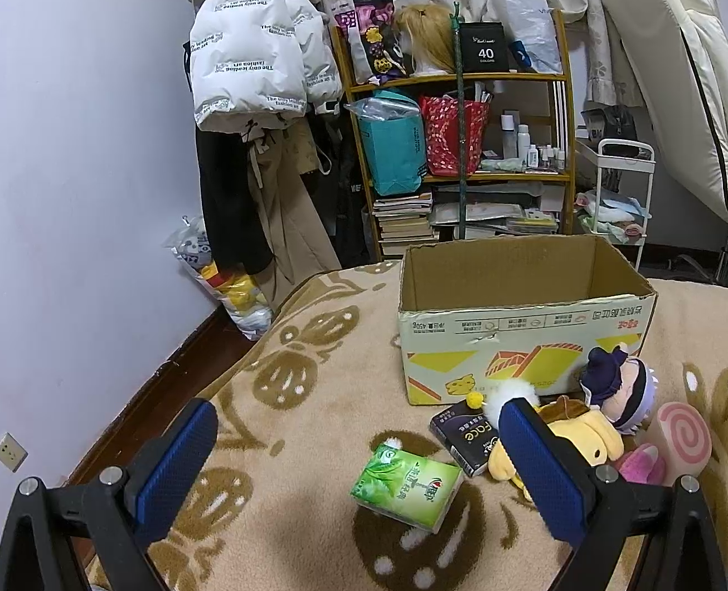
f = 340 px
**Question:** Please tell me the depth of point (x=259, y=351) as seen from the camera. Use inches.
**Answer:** About 19.3 in

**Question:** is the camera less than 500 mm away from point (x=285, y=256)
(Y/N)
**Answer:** N

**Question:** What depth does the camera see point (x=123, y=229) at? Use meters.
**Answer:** About 0.864 m

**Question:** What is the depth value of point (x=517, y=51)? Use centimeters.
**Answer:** About 77.4 cm

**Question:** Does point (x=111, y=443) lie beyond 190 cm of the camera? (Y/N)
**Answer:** N

